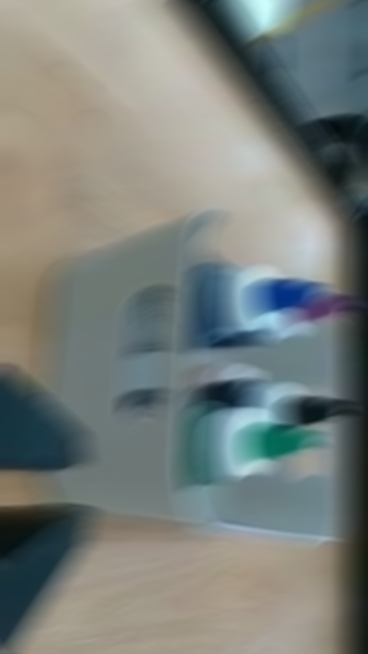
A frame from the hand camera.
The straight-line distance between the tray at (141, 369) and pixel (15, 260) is 7 centimetres.
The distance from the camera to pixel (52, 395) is 31 centimetres.
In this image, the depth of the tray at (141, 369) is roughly 31 centimetres.
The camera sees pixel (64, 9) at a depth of 37 centimetres.
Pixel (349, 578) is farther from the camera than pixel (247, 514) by 25 centimetres.
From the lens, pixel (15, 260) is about 31 centimetres away.
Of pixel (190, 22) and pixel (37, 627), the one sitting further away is pixel (190, 22).
